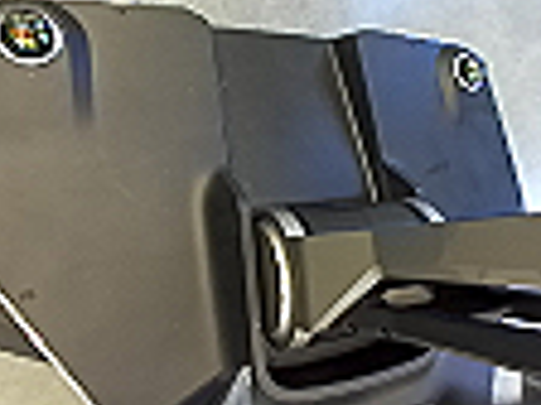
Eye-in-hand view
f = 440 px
| point (297, 171) depth estimate | 51.6 centimetres |
| point (41, 185) observed depth | 39.5 centimetres |
| point (41, 185) → point (272, 378) length | 26.9 centimetres |
| point (359, 238) depth (from camera) | 29.1 centimetres |
